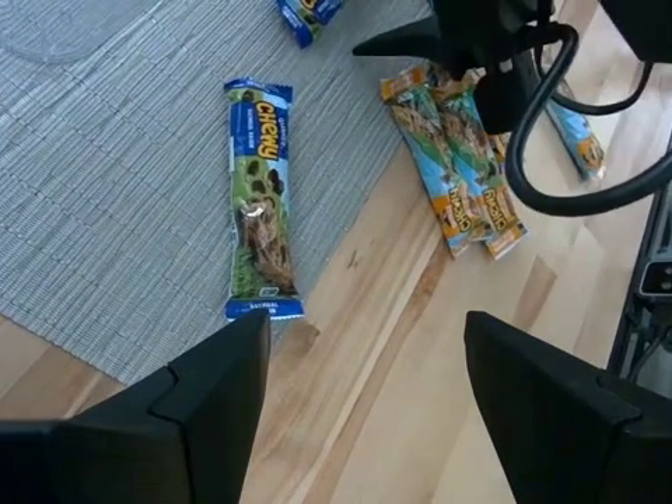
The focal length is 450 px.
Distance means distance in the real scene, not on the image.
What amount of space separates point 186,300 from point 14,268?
0.073 meters

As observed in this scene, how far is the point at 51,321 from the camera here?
7.55 inches

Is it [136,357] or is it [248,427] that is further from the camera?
[136,357]

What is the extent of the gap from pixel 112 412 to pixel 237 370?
2.2 centimetres

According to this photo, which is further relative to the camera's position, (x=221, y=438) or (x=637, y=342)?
(x=637, y=342)

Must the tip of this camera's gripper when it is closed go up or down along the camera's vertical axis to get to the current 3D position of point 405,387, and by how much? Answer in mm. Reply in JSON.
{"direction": "down", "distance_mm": 66}

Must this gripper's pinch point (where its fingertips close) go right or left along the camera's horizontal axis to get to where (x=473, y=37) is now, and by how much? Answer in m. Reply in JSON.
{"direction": "right", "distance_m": 0.065}

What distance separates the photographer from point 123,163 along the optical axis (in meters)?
0.215

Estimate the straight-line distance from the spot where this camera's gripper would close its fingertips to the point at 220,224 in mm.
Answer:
150

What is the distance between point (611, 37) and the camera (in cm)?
49.8

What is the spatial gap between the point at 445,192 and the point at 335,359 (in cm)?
13.6

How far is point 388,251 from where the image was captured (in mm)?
294

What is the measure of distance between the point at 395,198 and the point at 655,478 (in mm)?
257

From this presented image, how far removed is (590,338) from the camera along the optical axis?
1.330 ft

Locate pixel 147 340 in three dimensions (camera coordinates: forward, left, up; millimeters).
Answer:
(211, 88, -42)

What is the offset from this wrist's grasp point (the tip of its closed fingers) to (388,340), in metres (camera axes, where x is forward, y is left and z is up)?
(0.176, -0.023, -0.036)

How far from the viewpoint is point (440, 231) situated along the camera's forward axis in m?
0.320

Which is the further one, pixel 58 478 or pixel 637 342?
pixel 637 342

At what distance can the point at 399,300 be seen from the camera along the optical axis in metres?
0.294

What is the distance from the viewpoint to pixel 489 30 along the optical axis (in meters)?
0.238

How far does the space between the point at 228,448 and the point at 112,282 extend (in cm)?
15.6

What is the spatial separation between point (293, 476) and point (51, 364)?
132 millimetres

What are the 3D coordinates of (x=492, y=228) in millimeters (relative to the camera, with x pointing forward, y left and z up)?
(333, -114, 17)

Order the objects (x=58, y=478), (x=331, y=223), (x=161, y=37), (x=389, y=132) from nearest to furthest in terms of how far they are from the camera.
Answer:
(x=58, y=478), (x=161, y=37), (x=331, y=223), (x=389, y=132)

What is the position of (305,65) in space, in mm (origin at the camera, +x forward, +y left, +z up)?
(277, 18, 114)

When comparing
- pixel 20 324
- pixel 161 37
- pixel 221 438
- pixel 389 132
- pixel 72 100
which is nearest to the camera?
pixel 221 438

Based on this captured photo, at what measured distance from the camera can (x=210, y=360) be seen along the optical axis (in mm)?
76
